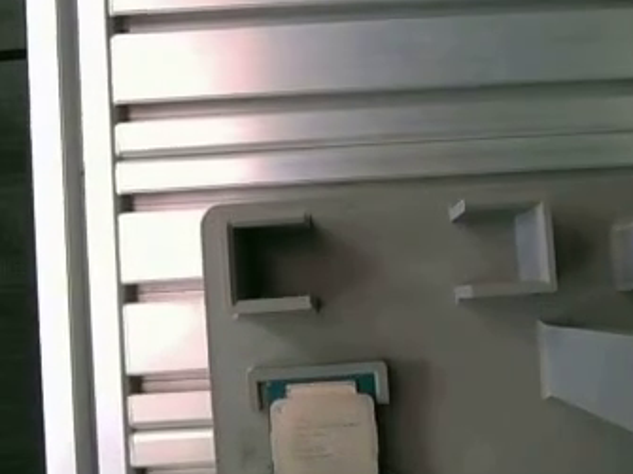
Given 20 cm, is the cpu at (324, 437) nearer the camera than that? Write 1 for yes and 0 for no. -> 0
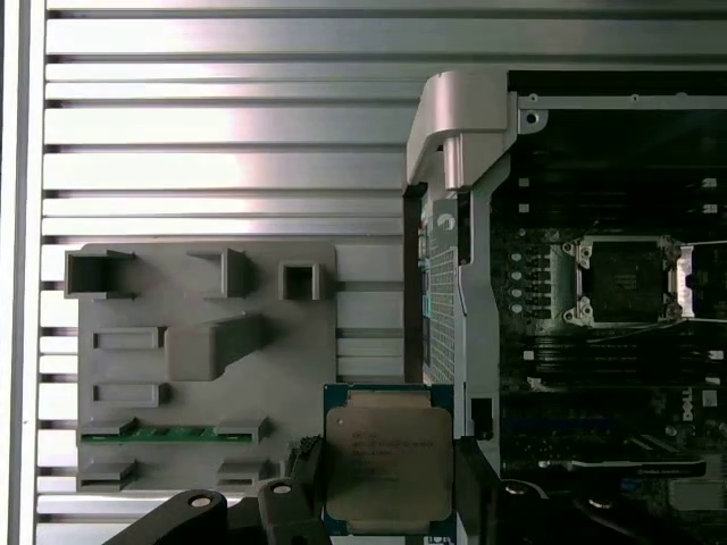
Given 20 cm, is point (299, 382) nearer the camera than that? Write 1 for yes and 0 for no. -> 0
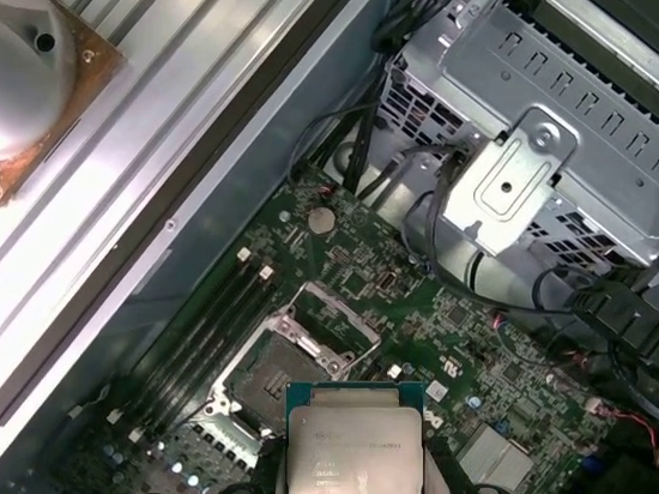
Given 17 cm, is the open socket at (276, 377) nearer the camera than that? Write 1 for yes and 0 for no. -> 0
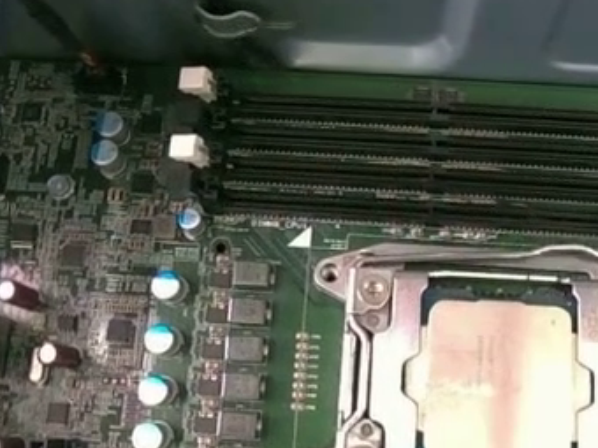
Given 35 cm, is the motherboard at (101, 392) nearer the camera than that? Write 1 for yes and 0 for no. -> 1
